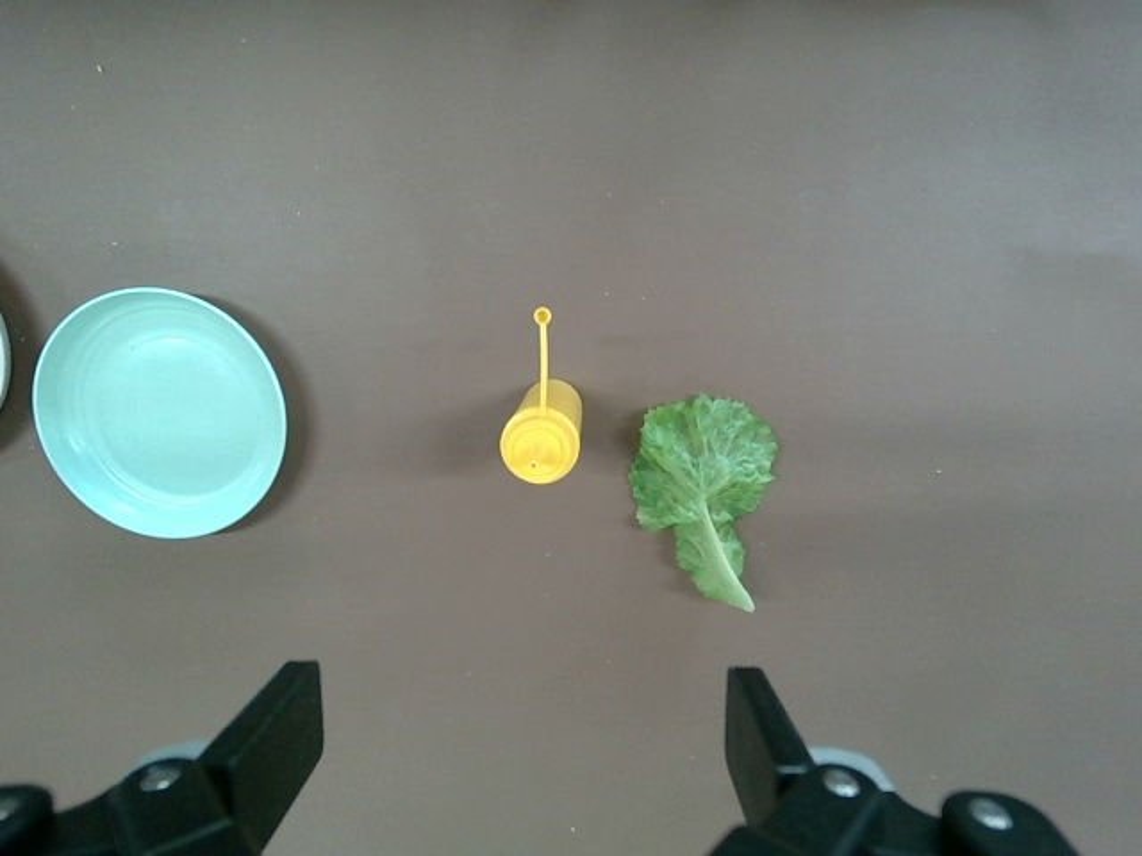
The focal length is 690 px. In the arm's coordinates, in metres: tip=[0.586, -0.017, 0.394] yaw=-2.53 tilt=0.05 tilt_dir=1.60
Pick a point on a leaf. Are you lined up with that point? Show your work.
Leaf: pixel (703, 462)
Where the gripper would land: (564, 466)
Gap right in the picture ≈ 0.103 m
Gap up in the picture ≈ -0.025 m
Picture right, in the arm's axes = (cos(yaw), sin(yaw)) = (cos(-2.53), sin(-2.53)) = (-0.819, -0.574)
Picture up, in the arm's axes = (-sin(yaw), cos(yaw)) = (0.574, -0.819)
Move = gap right × picture right + gap up × picture up = 0.103 × (-0.819, -0.574) + (-0.025) × (0.574, -0.819) = (-0.099, -0.039) m
Target = tip + move = (0.586, -0.017) + (-0.099, -0.039) = (0.487, -0.056) m
Length of the move = √((-0.099)² + (-0.039)²) = 0.106 m
Lined up (within 0.02 m)? 0.106 ≥ 0.02, so no
